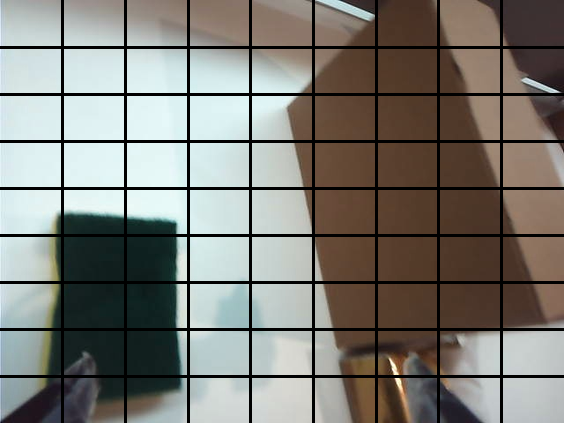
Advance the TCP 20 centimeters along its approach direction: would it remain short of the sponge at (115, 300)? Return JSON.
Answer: {"estimate": false}
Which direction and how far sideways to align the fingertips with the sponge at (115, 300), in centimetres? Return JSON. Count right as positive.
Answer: {"right_cm": -9.2}
